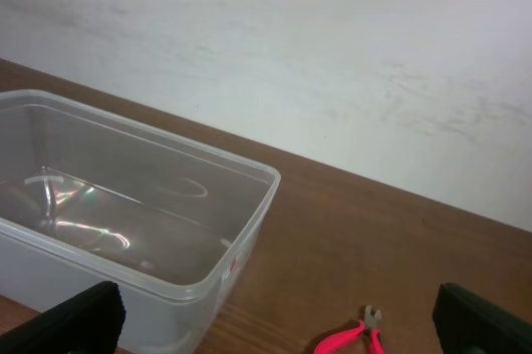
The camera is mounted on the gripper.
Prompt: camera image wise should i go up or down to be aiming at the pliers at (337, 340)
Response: down

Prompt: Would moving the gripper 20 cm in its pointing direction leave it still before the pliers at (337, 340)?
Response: Nope

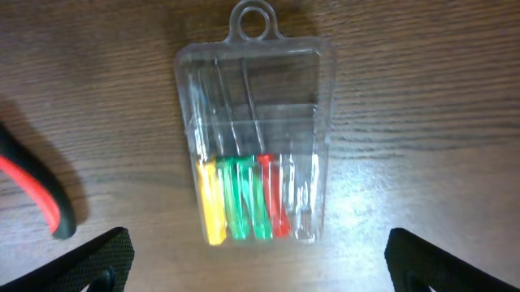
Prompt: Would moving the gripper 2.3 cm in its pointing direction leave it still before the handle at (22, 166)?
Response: Yep

